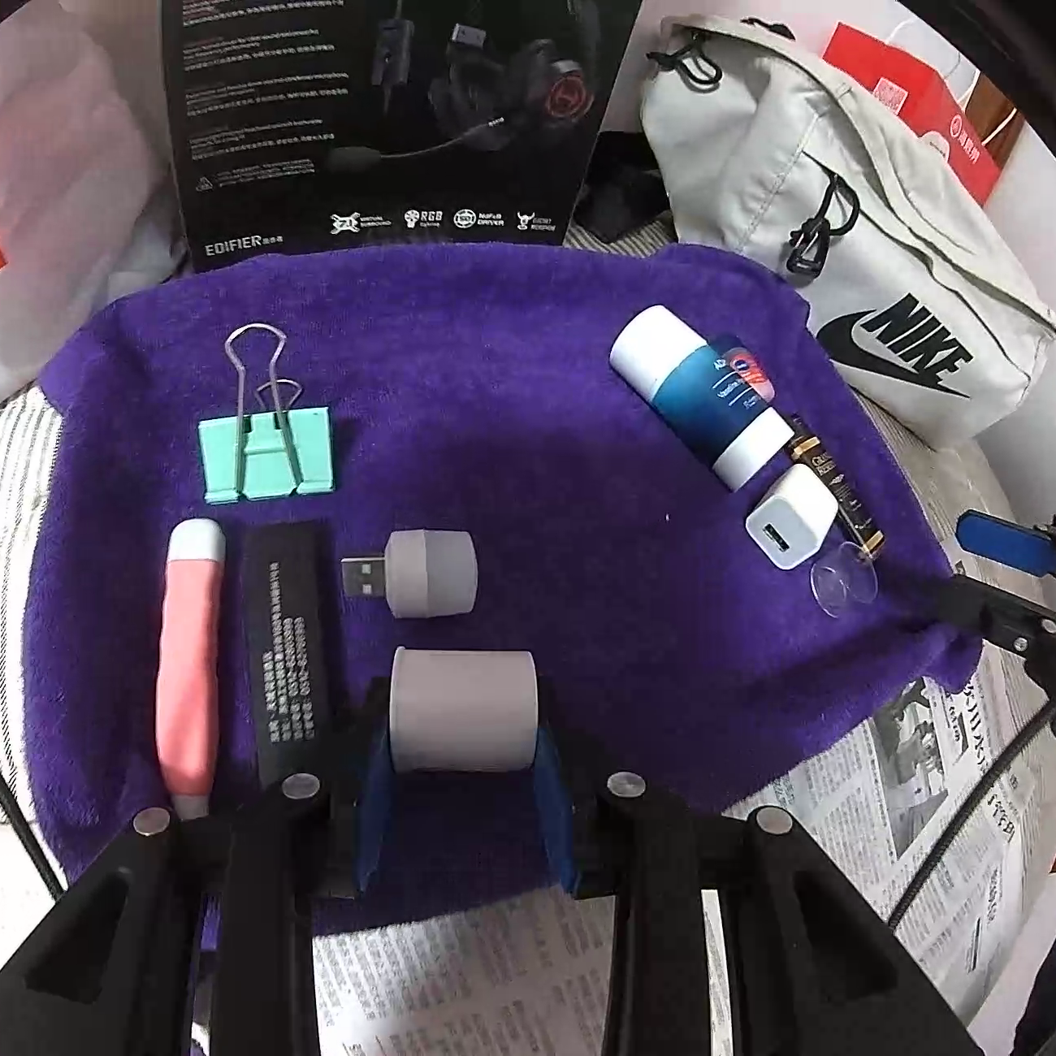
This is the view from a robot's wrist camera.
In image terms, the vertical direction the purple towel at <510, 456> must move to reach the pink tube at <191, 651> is down.
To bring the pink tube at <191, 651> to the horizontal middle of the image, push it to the right.
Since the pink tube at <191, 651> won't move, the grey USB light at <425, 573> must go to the left in the image to meet it.
